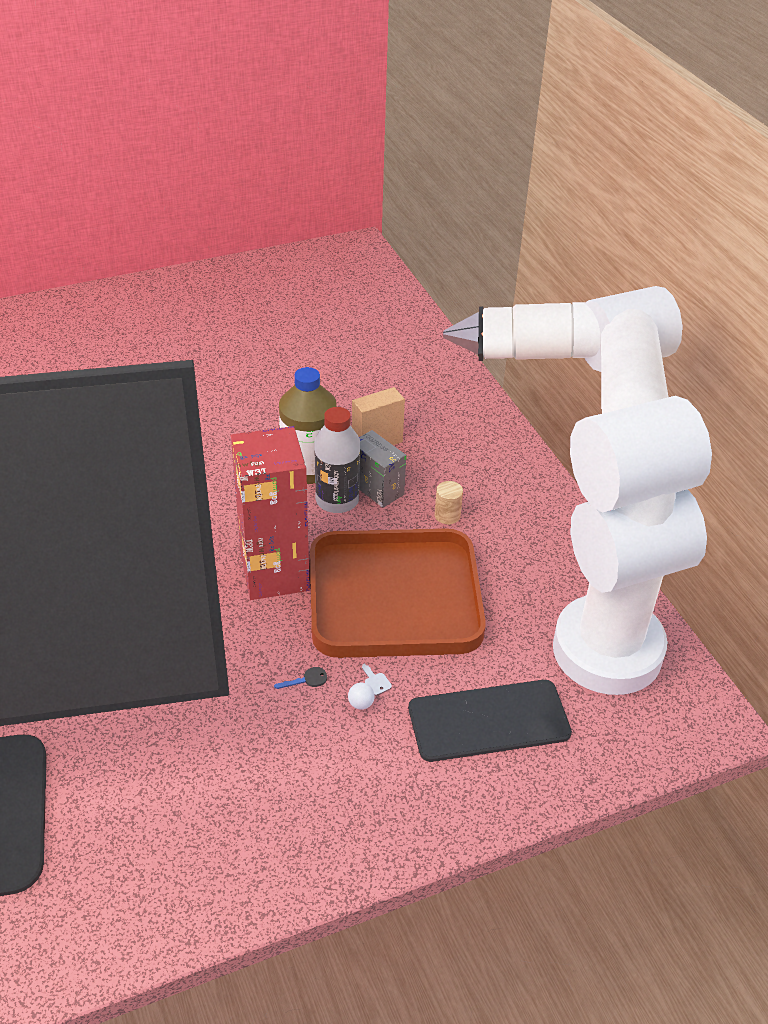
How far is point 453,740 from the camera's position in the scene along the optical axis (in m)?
1.15

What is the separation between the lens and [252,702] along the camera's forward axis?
1.19m

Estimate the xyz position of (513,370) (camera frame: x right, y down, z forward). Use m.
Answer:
(0.251, -0.274, 2.218)

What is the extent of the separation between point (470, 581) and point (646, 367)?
31.2cm

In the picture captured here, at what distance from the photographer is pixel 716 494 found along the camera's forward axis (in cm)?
168.5

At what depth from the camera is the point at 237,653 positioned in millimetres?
1235

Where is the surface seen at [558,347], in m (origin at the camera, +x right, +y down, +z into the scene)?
(0.218, -0.206, 1.433)

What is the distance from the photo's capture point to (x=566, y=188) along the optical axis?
1.86m

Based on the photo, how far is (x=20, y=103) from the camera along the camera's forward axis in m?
1.53

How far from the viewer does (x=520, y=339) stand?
1431 millimetres

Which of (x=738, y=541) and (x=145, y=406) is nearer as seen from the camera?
(x=145, y=406)

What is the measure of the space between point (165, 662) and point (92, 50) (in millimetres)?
945

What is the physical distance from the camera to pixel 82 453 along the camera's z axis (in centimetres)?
79.9

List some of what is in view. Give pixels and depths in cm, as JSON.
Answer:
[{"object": "box", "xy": [272, 511], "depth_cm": 120.3}, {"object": "cylinder", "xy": [448, 502], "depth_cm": 136.1}]

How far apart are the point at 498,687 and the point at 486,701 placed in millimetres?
23

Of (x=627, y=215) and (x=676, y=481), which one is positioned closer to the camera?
(x=676, y=481)

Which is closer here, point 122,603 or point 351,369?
point 122,603

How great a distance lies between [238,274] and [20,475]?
1.02 meters
